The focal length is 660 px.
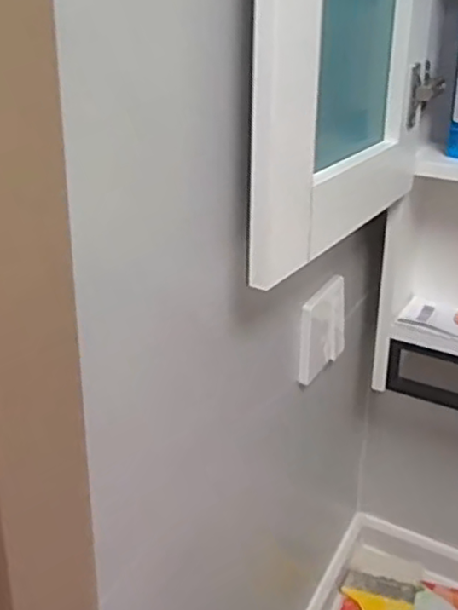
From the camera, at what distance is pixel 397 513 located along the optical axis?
3.182ft

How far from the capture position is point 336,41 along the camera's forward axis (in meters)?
0.591

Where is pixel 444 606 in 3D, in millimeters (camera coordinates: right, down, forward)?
(278, 377, 891)

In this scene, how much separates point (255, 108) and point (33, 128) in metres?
0.178

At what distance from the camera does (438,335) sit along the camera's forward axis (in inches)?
28.80

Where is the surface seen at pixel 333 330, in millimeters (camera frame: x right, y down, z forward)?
(110, 23, 692)

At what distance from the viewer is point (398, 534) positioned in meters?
0.966

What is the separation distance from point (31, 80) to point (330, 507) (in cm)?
79.8

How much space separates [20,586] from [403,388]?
1.772 feet

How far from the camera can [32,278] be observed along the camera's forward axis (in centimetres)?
27.9

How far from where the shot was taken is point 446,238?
0.761 m

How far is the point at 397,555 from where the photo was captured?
0.966 meters

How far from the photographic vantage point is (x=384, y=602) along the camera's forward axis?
905mm

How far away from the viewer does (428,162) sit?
66.9 centimetres

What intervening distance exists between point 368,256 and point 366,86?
0.752 ft

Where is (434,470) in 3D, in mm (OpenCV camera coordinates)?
(284, 222, 935)
